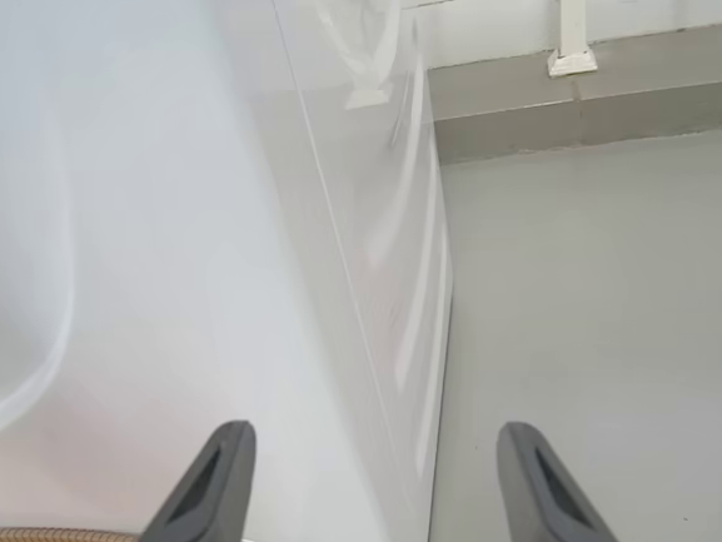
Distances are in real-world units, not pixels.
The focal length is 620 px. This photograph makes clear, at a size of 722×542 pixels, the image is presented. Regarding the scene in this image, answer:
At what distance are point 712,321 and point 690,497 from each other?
0.774ft

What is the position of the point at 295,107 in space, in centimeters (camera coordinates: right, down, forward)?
(-2.6, -6.3, 25.9)

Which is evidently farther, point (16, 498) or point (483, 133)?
point (483, 133)

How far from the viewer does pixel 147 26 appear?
0.670ft

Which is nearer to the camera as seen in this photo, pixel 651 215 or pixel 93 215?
pixel 93 215

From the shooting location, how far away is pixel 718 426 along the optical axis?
21.23 inches

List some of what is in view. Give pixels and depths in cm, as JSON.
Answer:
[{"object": "washing machine", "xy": [157, 204], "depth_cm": 23.9}]

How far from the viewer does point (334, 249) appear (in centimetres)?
29.6

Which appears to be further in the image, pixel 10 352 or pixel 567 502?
pixel 10 352

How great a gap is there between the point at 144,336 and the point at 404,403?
212 millimetres

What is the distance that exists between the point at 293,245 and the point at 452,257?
627 mm

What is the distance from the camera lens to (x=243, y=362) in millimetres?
281

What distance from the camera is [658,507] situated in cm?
48.2

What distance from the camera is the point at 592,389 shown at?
0.607m

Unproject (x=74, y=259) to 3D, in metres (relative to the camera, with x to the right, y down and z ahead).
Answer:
(-0.120, -0.004, 0.261)

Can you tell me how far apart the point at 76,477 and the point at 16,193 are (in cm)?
18.4

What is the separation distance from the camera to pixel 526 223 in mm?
887

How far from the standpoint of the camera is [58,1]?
20.4 cm
